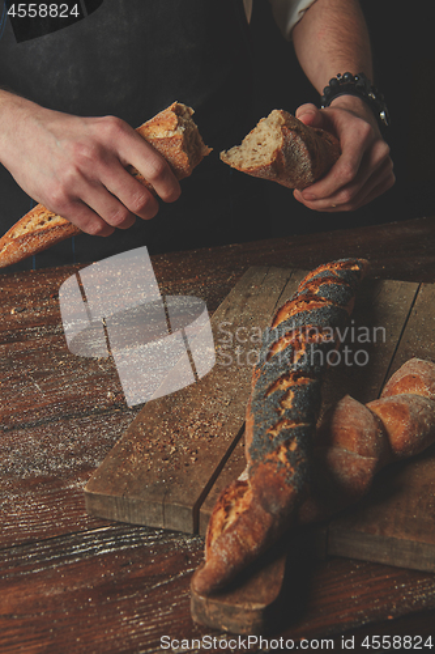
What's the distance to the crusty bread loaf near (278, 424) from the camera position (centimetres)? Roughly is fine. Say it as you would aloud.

sixty-nine centimetres

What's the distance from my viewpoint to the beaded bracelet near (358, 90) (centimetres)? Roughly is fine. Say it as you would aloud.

one hundred nine centimetres

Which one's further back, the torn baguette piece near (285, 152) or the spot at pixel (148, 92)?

the spot at pixel (148, 92)

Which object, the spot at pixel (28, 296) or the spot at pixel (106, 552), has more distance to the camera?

the spot at pixel (28, 296)

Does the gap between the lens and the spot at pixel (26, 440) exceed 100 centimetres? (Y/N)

N

